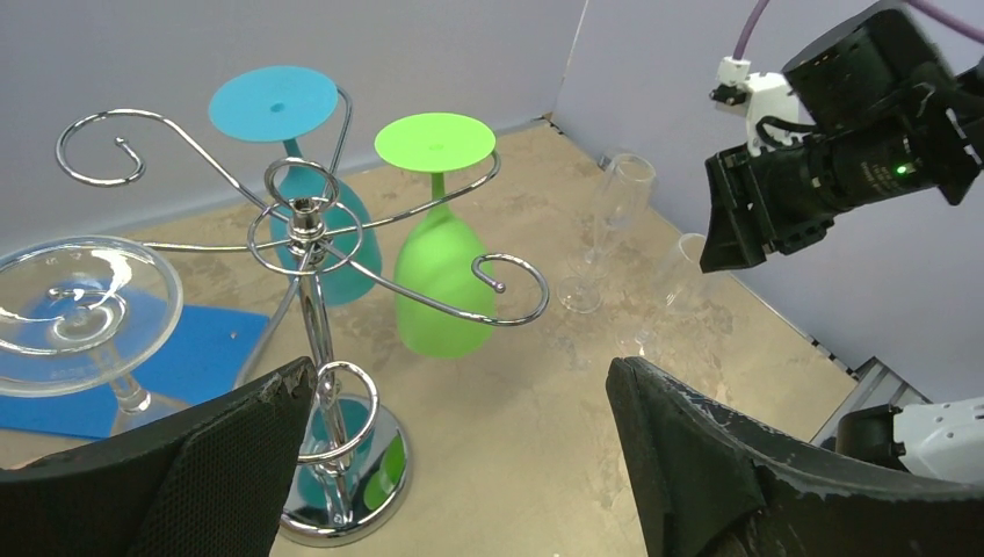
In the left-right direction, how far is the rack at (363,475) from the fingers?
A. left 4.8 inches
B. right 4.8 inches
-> A.
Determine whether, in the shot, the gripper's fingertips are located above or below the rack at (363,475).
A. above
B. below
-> A.
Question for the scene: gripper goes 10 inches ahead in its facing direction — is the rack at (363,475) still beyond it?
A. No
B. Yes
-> A.
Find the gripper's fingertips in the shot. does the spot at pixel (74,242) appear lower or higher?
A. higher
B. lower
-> A.
